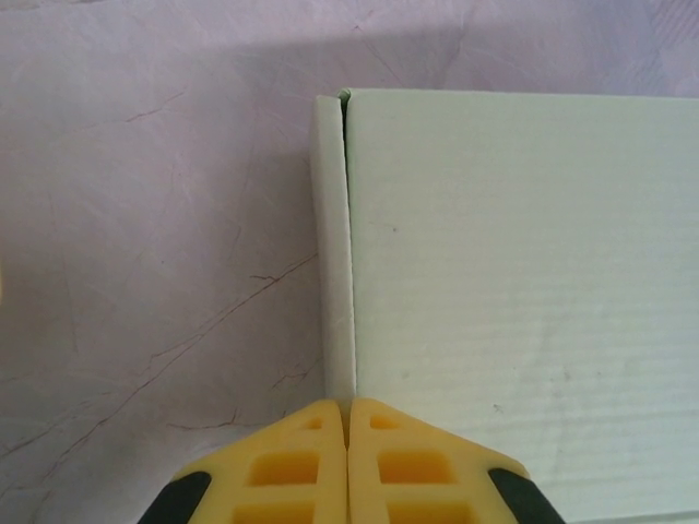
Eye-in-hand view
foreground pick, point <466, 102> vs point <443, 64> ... point <466, 102>
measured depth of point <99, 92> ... 98 mm
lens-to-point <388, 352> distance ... 115 mm
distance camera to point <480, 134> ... 126 mm
